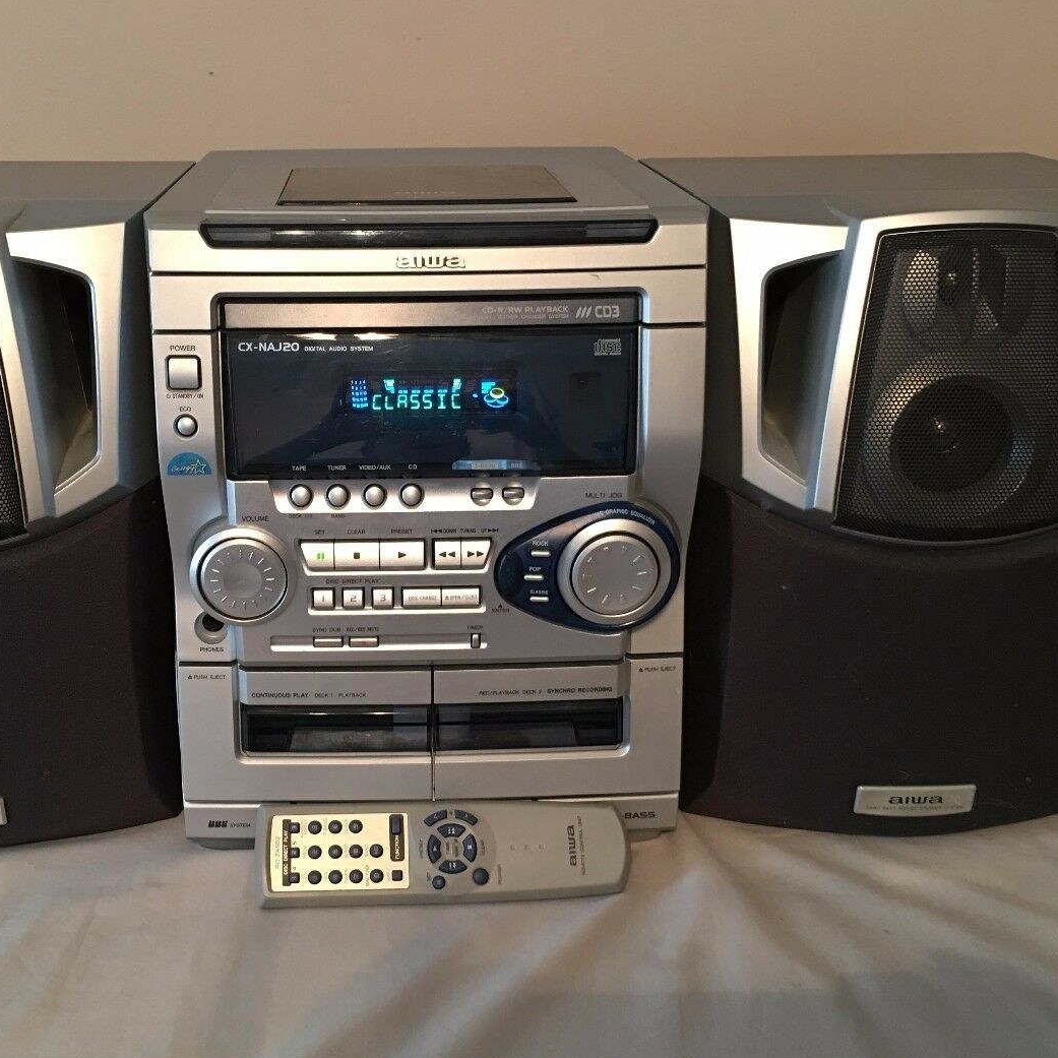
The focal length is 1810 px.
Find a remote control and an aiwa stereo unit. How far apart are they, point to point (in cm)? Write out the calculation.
Remote control: pixel (439, 852), depth ≈ 89.1 cm
Aiwa stereo unit: pixel (426, 475), depth ≈ 87.3 cm
Gap across the image ≈ 18.5 cm
Depth gap = 89.1 − 87.3 = 1.8 cm
Straight-line distance = √(gap across the image² + depth gap²) = √(18.5² + 1.8²) = 18.6 cm
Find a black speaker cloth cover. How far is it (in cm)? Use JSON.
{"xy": [903, 665], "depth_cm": 89.5}
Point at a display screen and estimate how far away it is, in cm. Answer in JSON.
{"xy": [431, 401], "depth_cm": 86.3}
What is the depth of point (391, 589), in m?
0.882
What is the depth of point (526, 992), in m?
0.826
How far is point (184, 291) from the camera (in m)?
0.840
